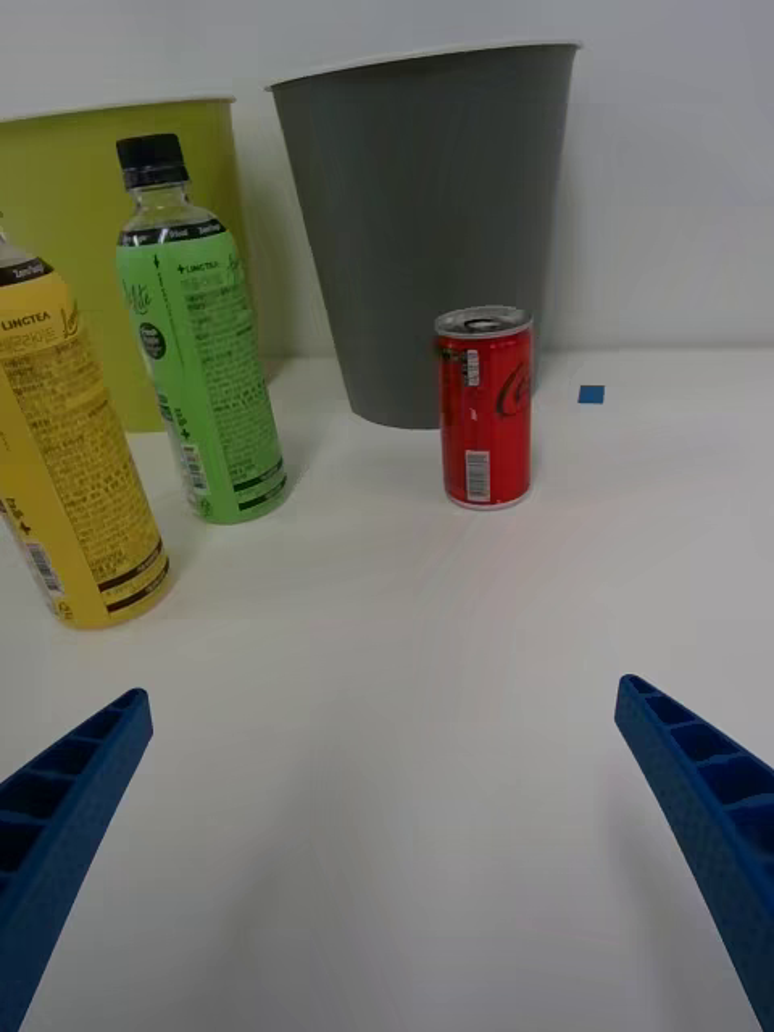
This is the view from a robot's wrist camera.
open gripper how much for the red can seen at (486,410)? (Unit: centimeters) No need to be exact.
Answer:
My estimate is 5 cm.
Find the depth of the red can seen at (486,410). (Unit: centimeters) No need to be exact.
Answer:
I'd say 33 cm.
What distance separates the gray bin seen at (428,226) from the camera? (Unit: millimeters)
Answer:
Around 388 mm.
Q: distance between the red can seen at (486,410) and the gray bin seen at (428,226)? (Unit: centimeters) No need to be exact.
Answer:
I get 14 cm.
